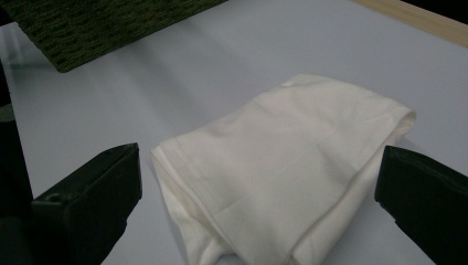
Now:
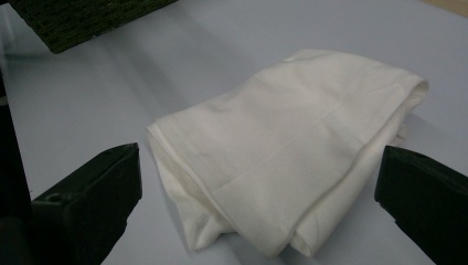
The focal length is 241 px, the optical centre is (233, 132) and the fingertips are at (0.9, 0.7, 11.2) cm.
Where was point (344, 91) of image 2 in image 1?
[338, 118]
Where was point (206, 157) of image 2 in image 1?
[208, 181]
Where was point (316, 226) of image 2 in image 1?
[311, 251]
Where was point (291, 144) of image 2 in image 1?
[288, 169]
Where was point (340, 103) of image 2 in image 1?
[334, 130]
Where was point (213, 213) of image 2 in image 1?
[215, 236]
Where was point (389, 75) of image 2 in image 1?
[379, 105]
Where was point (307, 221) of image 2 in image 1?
[303, 245]
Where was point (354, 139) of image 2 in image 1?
[348, 166]
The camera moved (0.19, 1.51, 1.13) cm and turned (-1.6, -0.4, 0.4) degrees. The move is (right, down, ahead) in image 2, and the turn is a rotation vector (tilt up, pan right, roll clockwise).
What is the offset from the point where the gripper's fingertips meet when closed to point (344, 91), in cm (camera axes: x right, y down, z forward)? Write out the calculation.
Match in image 1: (338, 118)
Lens distortion: small
Without the rotation = (338, 118) rotated by (1.6, 0.4, -0.4) degrees = (340, 110)
Parallax in y = 110 − 91 = 19 px
Pixels from centre = 110 − 132 = -22 px
Depth = (focal length × move down − pixels from centre × move ahead) / parallax = (241 × 1.51 − (-22) × 1.13) / 19 = (363.91 − (-24.86)) / 19 = 388.77 / 19 = 20.5 cm
Right of the camera = (x − centre x) × depth / focal length = (344 − 233) × 20.5 / 241 = 9.4 cm
Down from the camera = (y − centre y) × depth / focal length = (91 − 132) × 20.5 / 241 = -3.5 cm
Offset = (right, down, depth) − fingertips = (9.4, -3.5, 20.5) − (0.9, 0.7, 11.2) = (8.5, -4.2, 9.3) cm
Would the fingertips close on that exact spot? no
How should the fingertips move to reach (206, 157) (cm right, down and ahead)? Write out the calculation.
Match in image 1: (208, 181)
Lens distortion: small
Without the rotation = (208, 181) rotated by (1.6, 0.4, -0.4) degrees = (210, 174)
Parallax in y = 174 − 157 = 17 px
Pixels from centre = 174 − 132 = 42 px
Depth = (focal length × move down − pixels from centre × move ahead) / parallax = (241 × 1.51 − 42 × 1.13) / 17 = (363.91 − 47.46) / 17 = 316.45 / 17 = 18.6 cm
Right of the camera = (x − centre x) × depth / focal length = (206 − 233) × 18.6 / 241 = -2.1 cm
Down from the camera = (y − centre y) × depth / focal length = (157 − 132) × 18.6 / 241 = 1.9 cm
Offset = (right, down, depth) − fingertips = (-2.1, 1.9, 18.6) − (0.9, 0.7, 11.2) = (-3.0, 1.2, 7.4) cm
Would the fingertips close on that exact spot? no
